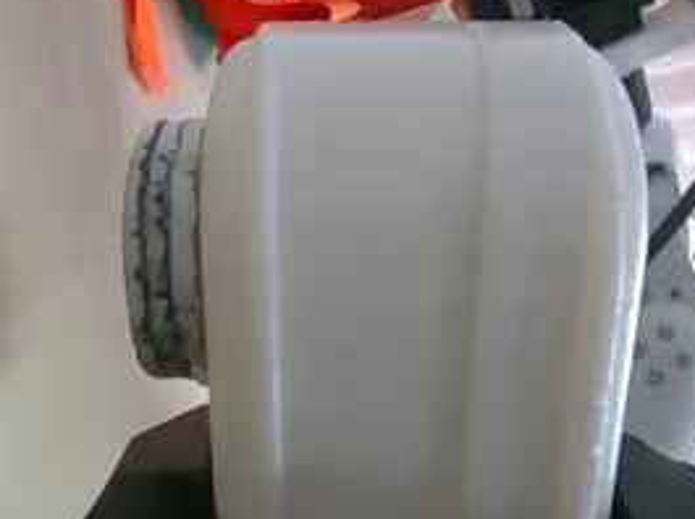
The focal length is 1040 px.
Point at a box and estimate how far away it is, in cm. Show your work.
Position in the image: (410, 386)
Edges: (216, 504), (609, 504)
Size in the image = 609 - 216 = 393 px
Real size ≈ 2.5 cm
Depth = focal length · real size / size in the image = 1040 · 2.5 / 393 = 6.6 cm
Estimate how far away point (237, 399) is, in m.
0.06
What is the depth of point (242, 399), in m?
0.06
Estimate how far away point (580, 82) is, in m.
0.06
